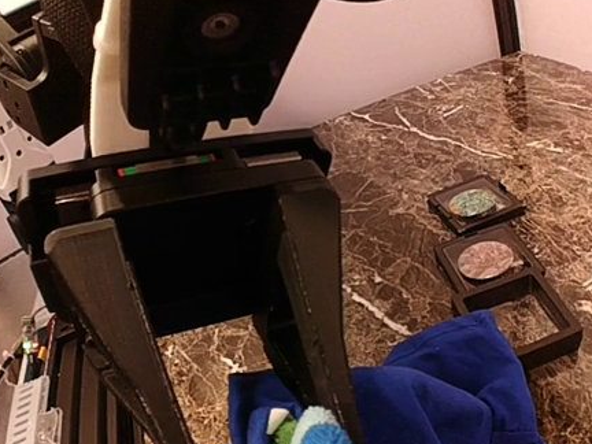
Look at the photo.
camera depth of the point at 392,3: 67 centimeters
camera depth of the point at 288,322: 14 centimeters
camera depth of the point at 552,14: 64 centimeters
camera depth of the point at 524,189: 42 centimeters
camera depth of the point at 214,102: 10 centimeters
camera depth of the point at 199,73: 9 centimeters
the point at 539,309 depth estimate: 30 centimeters
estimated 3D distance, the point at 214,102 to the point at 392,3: 67 centimeters
